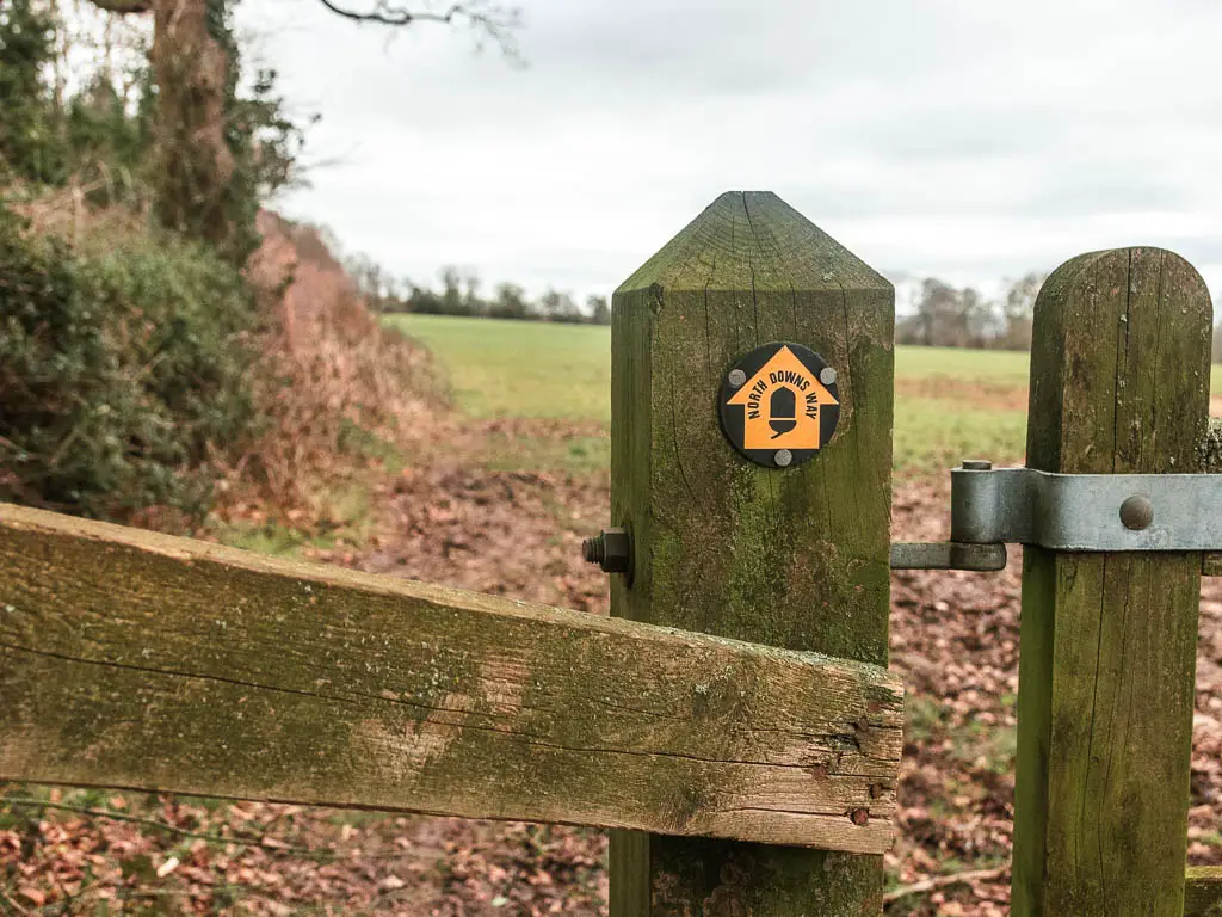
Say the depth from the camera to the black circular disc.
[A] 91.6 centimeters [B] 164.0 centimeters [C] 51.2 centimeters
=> A
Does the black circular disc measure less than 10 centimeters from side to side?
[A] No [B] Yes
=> B
